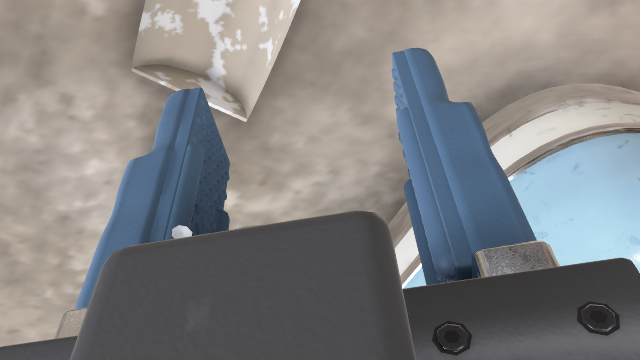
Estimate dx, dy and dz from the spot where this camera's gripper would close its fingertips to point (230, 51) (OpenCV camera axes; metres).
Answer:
(-0.049, -0.057, 0.168)

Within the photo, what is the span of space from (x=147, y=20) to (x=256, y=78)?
67 millimetres

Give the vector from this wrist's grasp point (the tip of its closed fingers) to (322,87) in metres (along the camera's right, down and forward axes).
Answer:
(0.006, -0.040, 0.194)

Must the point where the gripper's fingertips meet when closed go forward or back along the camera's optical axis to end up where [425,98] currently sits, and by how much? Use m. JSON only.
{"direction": "back", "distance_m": 0.032}

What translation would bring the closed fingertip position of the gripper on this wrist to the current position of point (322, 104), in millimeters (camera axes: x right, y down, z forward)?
(6, -30, 200)

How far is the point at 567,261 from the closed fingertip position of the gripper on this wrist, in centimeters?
16.5

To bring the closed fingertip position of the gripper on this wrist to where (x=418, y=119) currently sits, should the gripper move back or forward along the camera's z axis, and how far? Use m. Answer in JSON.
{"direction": "back", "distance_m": 0.037}

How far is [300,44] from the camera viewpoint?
33.3 centimetres

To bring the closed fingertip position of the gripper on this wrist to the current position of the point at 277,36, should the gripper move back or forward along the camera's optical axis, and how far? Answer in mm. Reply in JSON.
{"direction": "forward", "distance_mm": 143}

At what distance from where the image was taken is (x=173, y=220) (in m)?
0.11

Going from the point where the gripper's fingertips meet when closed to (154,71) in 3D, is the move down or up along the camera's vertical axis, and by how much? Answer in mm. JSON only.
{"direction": "up", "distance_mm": 43}

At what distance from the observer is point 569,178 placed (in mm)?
274

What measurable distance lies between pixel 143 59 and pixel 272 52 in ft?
0.25

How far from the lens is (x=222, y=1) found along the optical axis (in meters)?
0.31

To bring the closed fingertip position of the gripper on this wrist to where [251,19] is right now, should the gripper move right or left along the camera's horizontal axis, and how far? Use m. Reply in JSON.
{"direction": "left", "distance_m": 0.035}

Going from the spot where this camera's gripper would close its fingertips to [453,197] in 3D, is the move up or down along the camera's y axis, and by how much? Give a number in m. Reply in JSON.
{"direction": "down", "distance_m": 0.023}

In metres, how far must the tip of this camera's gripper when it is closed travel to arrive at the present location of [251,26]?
0.17

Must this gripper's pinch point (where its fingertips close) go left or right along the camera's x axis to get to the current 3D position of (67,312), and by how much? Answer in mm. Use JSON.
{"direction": "left", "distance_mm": 39}

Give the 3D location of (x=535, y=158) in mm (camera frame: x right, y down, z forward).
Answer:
(118, -12, 296)

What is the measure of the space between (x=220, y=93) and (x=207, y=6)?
0.164 feet
